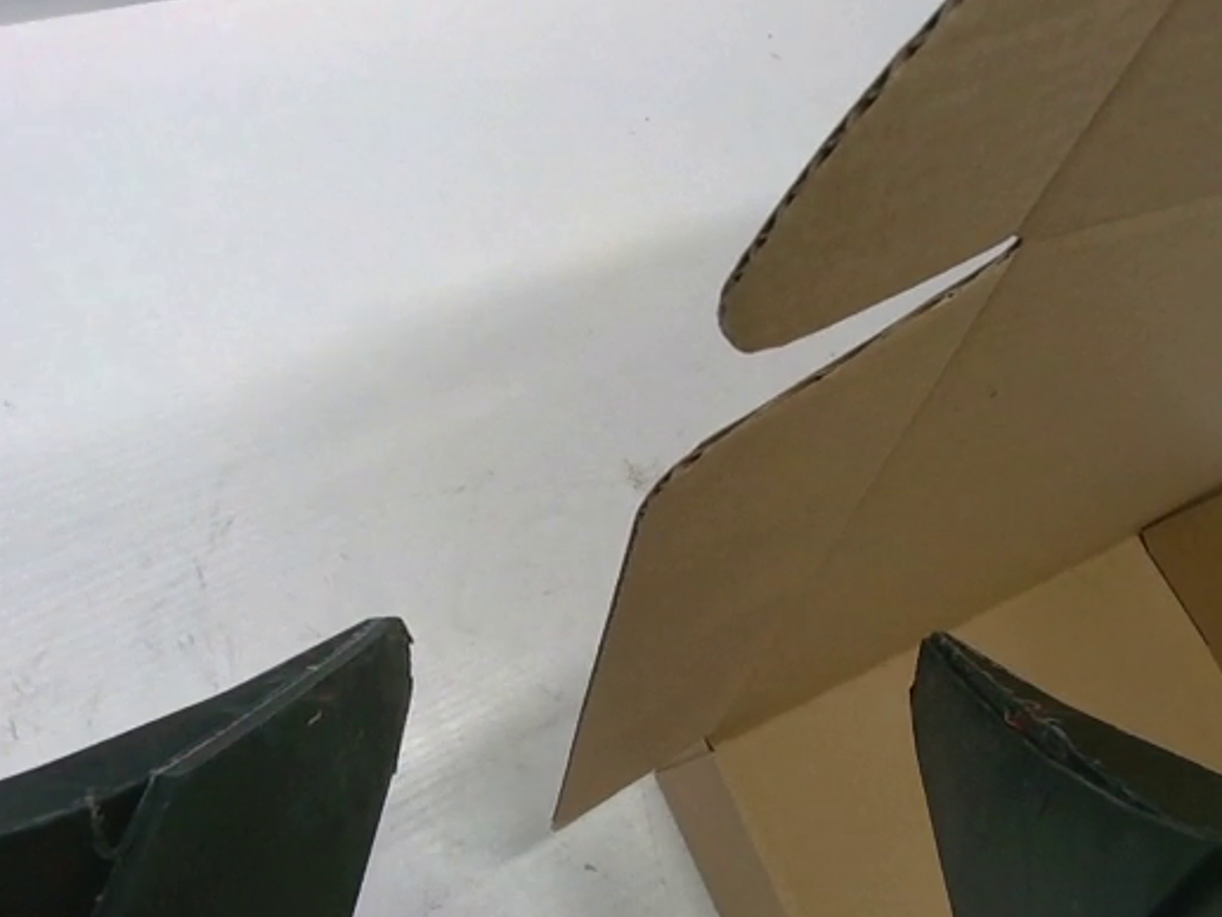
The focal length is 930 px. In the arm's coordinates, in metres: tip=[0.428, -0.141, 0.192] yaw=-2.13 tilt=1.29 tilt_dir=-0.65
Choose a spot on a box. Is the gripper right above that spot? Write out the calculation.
Box: pixel (1194, 154)
Going straight down, the gripper lands at: (517, 790)
Gap right in the picture ≈ 0.057 m
Gap up in the picture ≈ 0.057 m
Picture right, in the arm's axes = (cos(yaw), sin(yaw)) = (cos(-2.13), sin(-2.13)) = (-0.531, -0.848)
Picture up, in the arm's axes = (-sin(yaw), cos(yaw)) = (0.848, -0.531)
Move = gap right × picture right + gap up × picture up = 0.057 × (-0.531, -0.848) + 0.057 × (0.848, -0.531) = (0.018, -0.079) m
Goal = tip + move = (0.428, -0.141) + (0.018, -0.079) = (0.446, -0.220) m
Distance to move = √(0.018² + (-0.079)²) = 0.081 m
Lined up (within 0.02 m)? 0.081 ≥ 0.02, so no
